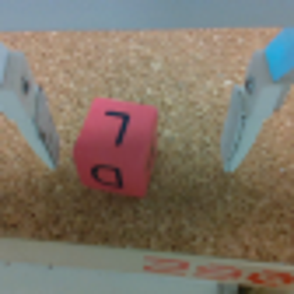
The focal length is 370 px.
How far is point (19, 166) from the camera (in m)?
0.211
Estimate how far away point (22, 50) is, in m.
0.266
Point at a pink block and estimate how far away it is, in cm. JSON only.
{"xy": [113, 152], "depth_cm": 17.7}
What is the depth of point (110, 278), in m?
0.289
